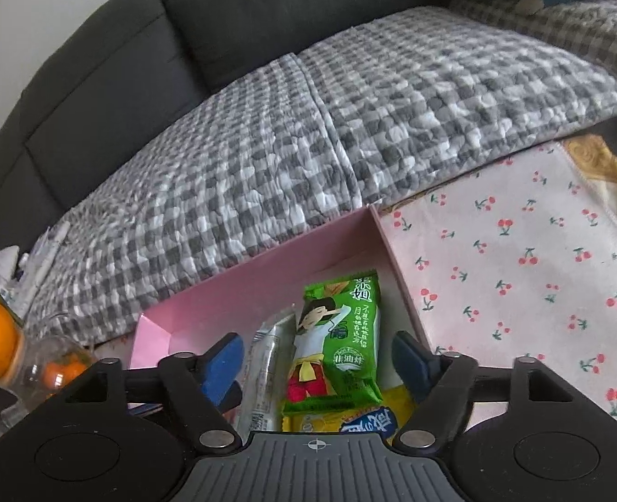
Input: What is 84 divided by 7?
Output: 12.
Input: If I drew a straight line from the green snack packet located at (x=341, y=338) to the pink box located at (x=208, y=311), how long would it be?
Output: 7.0 inches.
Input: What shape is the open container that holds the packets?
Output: It is rectangular.
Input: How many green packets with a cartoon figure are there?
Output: One.
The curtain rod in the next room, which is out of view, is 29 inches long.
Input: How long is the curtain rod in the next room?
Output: 29 inches.
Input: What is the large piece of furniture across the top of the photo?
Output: It looks like a sofa with a dark back and a checked cover on its seat.
